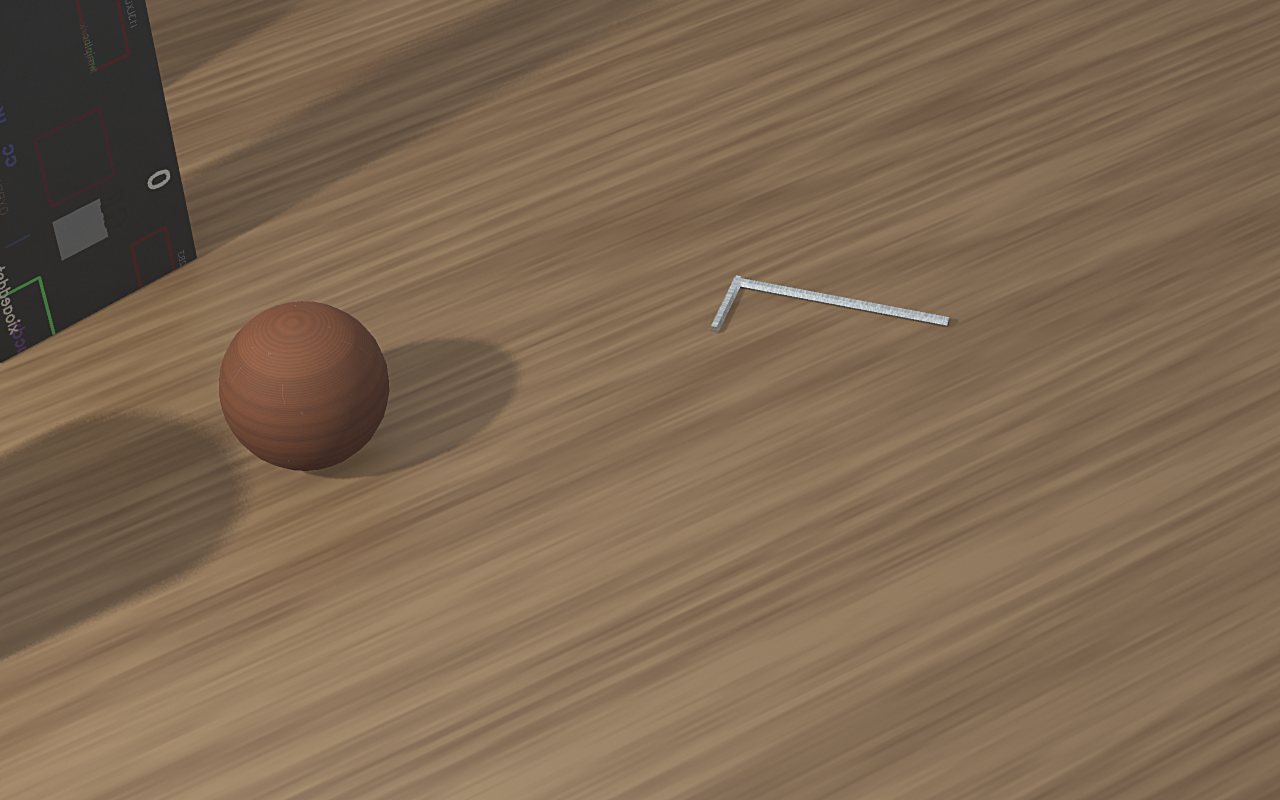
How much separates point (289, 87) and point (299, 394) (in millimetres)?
243

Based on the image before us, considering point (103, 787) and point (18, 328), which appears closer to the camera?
point (103, 787)

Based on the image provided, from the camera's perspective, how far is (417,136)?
3.277ft

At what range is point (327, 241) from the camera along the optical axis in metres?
0.952

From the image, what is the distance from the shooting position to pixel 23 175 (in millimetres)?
871

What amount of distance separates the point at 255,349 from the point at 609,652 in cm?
15.4

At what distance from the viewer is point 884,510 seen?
2.742ft

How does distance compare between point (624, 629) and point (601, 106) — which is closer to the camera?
point (624, 629)

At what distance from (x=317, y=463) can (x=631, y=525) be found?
0.106m

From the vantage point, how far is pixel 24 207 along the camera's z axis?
879mm

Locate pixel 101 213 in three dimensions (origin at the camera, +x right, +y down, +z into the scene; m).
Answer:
(-0.192, -0.067, 0.904)

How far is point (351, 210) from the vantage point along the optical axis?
0.965 metres

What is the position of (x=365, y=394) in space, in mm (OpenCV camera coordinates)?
(-90, -2, 833)

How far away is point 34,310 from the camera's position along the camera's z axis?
905mm

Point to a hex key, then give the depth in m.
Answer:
(822, 299), 0.913 m

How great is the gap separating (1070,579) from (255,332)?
0.277 meters

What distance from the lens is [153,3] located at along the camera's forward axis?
1076 millimetres

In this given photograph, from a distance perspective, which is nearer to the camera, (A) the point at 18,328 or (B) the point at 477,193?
(A) the point at 18,328
